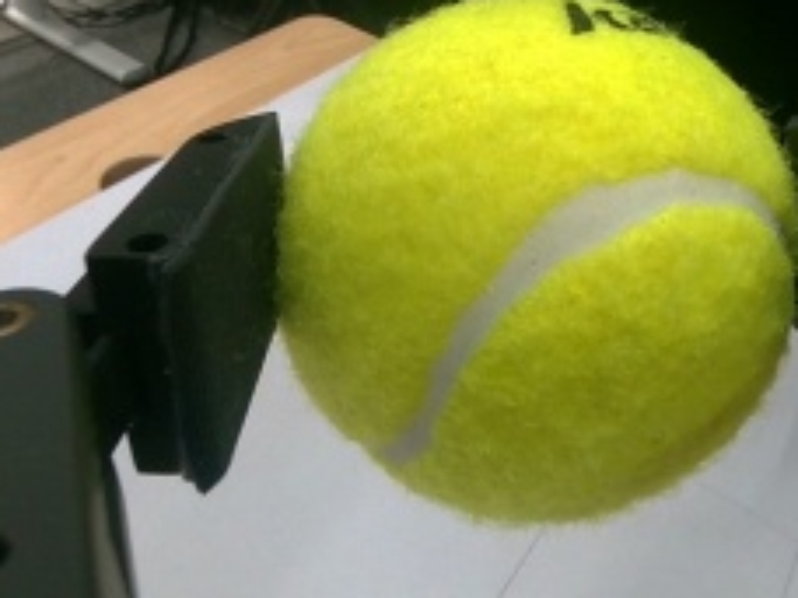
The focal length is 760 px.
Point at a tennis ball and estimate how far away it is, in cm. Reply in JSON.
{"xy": [540, 232], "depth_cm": 6.6}
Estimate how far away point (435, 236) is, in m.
0.067
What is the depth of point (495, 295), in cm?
6.6
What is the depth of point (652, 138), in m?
0.069
